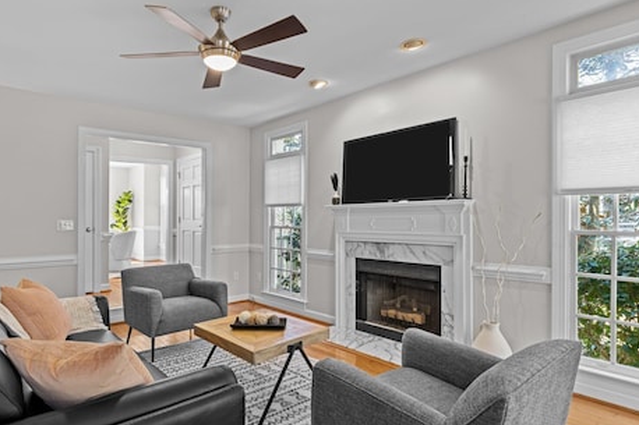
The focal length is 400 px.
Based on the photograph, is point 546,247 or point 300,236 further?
point 300,236

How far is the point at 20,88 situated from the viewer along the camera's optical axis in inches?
151

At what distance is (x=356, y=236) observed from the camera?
13.9 ft

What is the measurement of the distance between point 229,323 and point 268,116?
322 cm

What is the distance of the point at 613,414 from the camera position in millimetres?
2740

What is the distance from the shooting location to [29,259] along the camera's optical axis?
12.8 ft

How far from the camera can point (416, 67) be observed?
376 centimetres

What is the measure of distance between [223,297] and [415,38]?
276 centimetres

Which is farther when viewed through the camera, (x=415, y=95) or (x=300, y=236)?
(x=300, y=236)

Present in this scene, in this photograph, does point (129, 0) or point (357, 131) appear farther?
point (357, 131)

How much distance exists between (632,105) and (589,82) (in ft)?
1.17

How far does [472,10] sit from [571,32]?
79cm

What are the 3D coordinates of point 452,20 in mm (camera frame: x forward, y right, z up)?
(2902, 893, 1314)

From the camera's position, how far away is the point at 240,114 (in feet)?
17.0

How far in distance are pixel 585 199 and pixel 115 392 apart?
10.4ft

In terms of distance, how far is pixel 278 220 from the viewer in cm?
550

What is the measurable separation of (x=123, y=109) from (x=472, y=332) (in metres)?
4.40

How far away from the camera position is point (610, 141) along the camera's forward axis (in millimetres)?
2840

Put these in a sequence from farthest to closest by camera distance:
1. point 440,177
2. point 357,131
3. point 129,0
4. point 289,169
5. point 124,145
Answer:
point 124,145 → point 289,169 → point 357,131 → point 440,177 → point 129,0

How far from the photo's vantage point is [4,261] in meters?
3.73

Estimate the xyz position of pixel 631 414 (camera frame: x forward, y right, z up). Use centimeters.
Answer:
(274, 195, -128)

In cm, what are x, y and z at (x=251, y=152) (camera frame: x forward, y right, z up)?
(591, -102, 89)

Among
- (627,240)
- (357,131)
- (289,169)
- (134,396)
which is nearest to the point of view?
(134,396)
